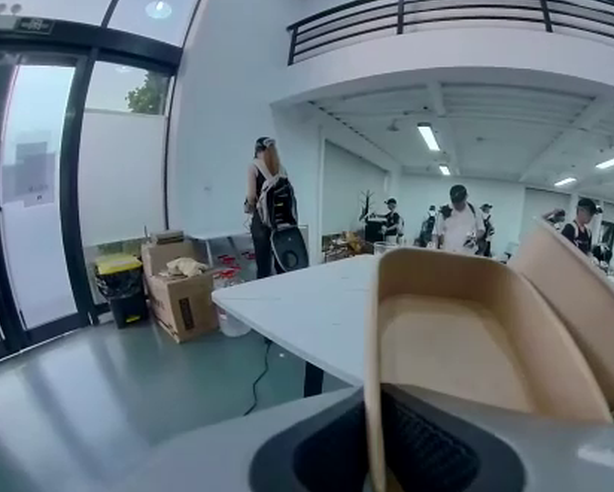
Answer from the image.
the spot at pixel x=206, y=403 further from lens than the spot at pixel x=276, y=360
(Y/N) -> N.
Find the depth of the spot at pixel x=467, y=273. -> About 16.5 cm.
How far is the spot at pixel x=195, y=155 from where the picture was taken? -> About 235.7 cm.
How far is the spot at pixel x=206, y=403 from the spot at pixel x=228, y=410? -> About 15.1 cm.
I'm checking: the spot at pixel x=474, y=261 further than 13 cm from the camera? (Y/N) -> Y.
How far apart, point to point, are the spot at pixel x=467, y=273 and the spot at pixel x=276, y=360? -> About 144.1 cm.
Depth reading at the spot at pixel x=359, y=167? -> About 490.7 cm.
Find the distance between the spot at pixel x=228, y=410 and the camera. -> About 97.8 cm.
